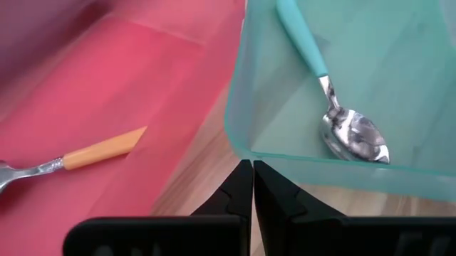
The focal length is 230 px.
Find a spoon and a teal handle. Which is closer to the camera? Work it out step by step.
Spoon: pixel (353, 139), depth ≈ 15.8 cm
Teal handle: pixel (290, 16), depth ≈ 21.8 cm
Comparison: 15.8 < 21.8
Closer: spoon
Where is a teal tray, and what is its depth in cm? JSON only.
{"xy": [388, 50], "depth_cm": 20.8}
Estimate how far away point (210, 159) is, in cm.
17.6
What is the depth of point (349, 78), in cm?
19.8
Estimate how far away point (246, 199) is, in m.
0.067
